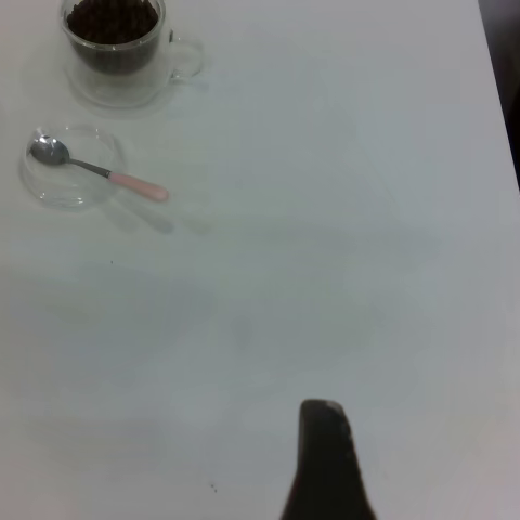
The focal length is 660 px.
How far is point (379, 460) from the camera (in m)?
0.444
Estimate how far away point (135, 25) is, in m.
0.549
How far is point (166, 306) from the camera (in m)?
0.491
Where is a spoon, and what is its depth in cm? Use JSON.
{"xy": [48, 148], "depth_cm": 54.8}
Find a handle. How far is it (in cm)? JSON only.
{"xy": [194, 64], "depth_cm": 60.1}
